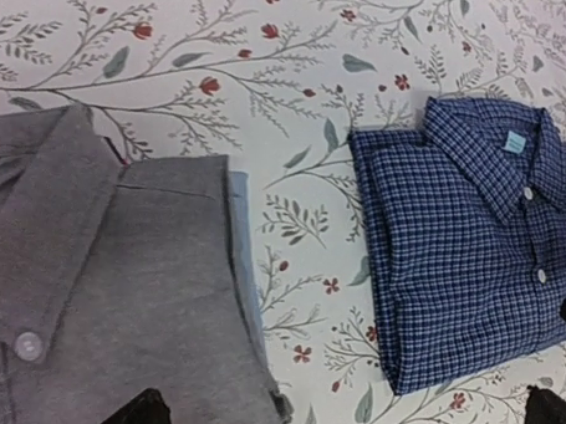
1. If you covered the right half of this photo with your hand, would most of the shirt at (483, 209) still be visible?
no
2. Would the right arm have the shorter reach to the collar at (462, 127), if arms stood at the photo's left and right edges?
yes
